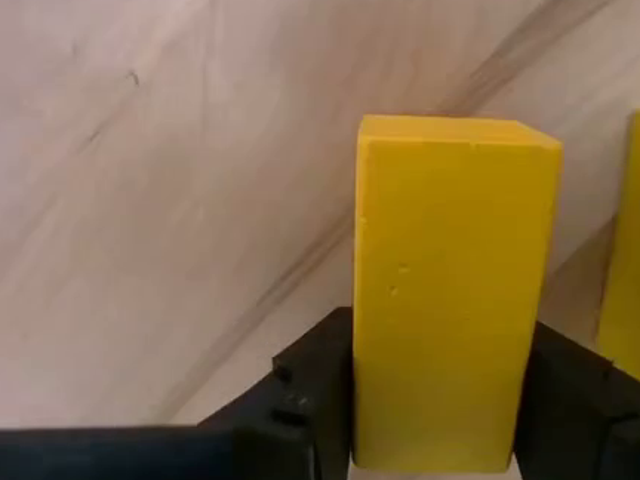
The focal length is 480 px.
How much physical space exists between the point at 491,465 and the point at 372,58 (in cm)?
7.9

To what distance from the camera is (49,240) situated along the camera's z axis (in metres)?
0.109

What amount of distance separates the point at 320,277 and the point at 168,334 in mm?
38

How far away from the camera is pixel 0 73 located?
0.098m

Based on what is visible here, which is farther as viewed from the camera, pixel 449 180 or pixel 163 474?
pixel 449 180

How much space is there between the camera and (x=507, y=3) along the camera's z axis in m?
0.088

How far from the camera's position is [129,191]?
0.343 ft

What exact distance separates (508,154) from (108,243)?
0.279ft

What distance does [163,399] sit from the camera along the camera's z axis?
12.3cm

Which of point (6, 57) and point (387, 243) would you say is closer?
point (387, 243)

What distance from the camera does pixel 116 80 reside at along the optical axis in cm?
9.7

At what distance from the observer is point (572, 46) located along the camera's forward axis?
0.089 meters

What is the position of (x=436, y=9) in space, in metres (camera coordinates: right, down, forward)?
(0.022, -0.043, 0.089)

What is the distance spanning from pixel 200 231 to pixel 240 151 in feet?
0.065

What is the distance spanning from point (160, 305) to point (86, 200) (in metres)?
0.027

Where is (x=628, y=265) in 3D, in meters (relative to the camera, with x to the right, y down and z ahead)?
(0.068, 0.006, 0.098)

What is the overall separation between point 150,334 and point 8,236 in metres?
0.035

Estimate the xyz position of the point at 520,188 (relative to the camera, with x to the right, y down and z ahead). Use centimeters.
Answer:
(2.8, -0.7, 6.5)

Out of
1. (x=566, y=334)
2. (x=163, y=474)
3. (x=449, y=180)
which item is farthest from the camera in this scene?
(x=566, y=334)

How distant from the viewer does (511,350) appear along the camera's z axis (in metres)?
0.074

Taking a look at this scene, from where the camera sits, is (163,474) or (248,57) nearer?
(163,474)

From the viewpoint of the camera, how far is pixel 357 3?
0.293ft

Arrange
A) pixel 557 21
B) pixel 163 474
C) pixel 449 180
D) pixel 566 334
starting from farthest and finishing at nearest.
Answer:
pixel 566 334, pixel 557 21, pixel 449 180, pixel 163 474
